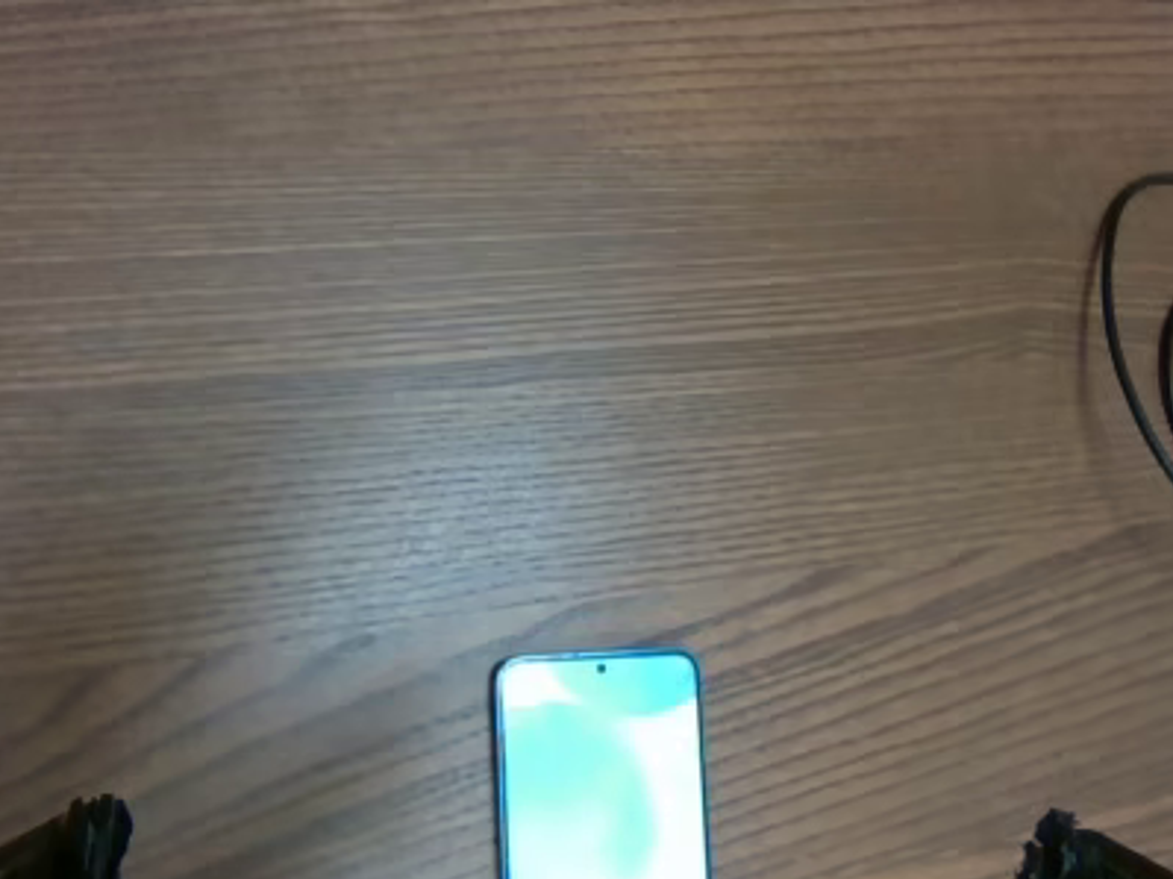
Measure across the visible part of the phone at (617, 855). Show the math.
Real size ≈ 7.4 cm
Opposite edges: (500, 860), (705, 852)
Apparent size = √((705 - 500)² + (860 - 852)²) = 205 px
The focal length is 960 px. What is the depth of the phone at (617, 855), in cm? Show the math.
Distance from the camera = focal length · real size / apparent size = 960 · 7.4 / 205 = 34.7 cm
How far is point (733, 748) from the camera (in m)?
0.358
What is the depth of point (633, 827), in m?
0.335
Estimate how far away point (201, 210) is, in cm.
32.3
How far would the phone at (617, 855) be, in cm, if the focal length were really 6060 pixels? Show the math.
Distance from the camera = focal length · real size / apparent size = 6060 · 7.4 / 205 = 218.8 cm
